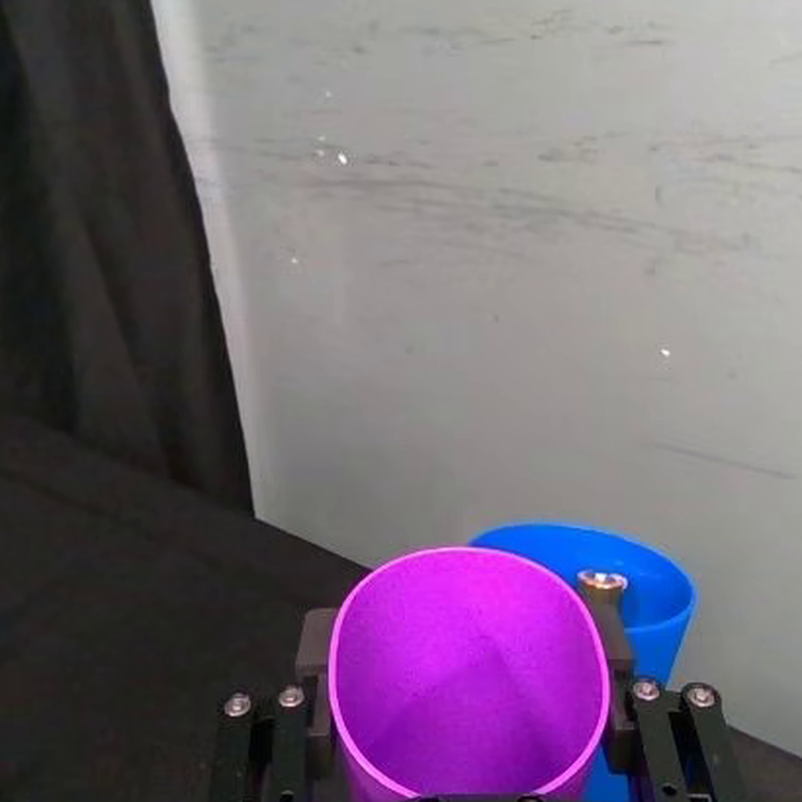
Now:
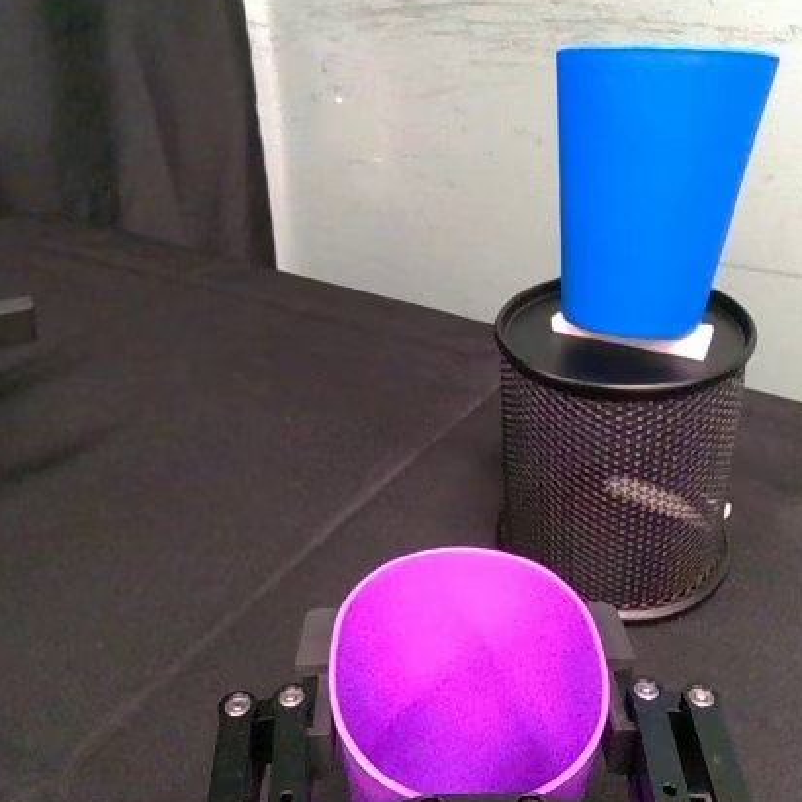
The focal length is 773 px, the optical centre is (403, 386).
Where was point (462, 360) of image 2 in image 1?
hidden
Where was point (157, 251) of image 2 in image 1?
[99, 467]
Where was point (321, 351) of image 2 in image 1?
[253, 641]
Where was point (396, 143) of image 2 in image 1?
[353, 307]
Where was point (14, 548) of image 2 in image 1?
out of view
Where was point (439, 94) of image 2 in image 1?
[393, 265]
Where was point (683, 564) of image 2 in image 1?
out of view
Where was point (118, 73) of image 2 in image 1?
[65, 250]
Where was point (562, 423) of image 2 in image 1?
out of view
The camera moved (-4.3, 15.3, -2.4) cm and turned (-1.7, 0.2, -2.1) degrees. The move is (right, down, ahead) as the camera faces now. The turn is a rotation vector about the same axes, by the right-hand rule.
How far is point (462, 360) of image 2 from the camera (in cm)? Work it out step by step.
In image 1: hidden, so can't triangulate
Depth ≈ 45.1 cm
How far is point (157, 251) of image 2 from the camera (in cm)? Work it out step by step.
In image 1: (99, 467)
Lens distortion: small
Without the rotation = (99, 467) rotated by (1.7, -0.2, 2.1) degrees = (94, 433)
Disparity in y = 433 - 251 = 182 px
Pixels from centre = 433 - 386 = 47 px
Depth = (focal length * move down - pixels from centre * move ahead) / disparity = (773 * 15.3 - 47 * (-2.4)) / 182 = (11826.9 - (-112.8)) / 182 = 11939.7 / 182 = 65.6 cm
